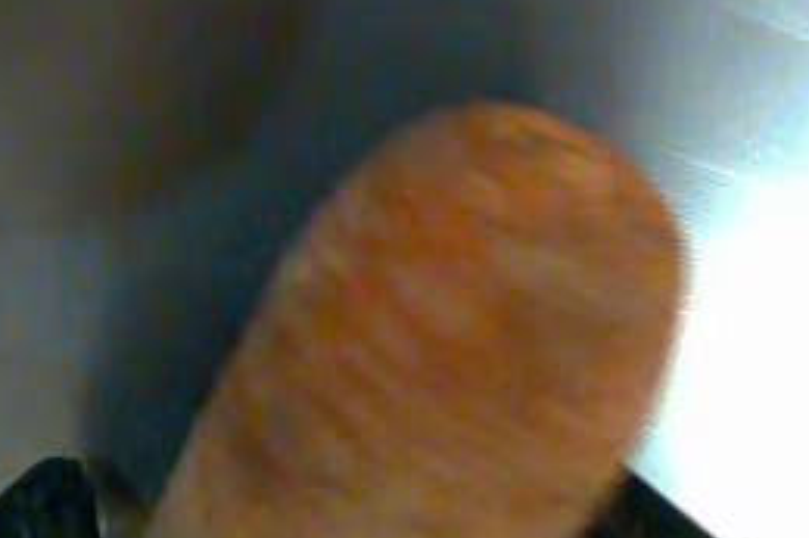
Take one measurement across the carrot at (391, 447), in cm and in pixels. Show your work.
Real span: about 2.9 cm
Endpoints: (232, 363), (562, 537)
Apparent span = sqrt((562 - 232)^2 + (537 - 363)^2) = 373 px
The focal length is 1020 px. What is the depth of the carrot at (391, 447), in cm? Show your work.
Distance = focal length * real span / apparent span = 1020 * 2.9 / 373 = 7.9 cm
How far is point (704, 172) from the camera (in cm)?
8.1
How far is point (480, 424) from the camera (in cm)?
7.3
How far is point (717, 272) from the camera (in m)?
0.085
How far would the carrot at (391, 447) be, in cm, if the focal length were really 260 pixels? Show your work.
Distance = focal length * real span / apparent span = 260 * 2.9 / 373 = 2.0 cm
